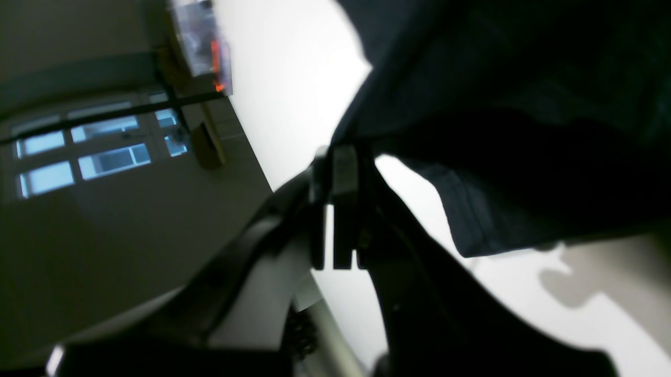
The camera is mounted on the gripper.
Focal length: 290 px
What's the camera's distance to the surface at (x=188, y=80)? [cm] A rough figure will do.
The surface at (x=188, y=80) sits about 231 cm away.
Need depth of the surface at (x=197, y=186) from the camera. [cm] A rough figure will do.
Roughly 210 cm from the viewpoint.
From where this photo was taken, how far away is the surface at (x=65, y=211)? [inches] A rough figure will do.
It's 73 in away.
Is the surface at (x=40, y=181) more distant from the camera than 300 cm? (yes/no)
No.
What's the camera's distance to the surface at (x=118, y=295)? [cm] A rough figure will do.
Depth: 176 cm.
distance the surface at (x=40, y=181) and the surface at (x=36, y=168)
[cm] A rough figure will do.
It's about 11 cm.
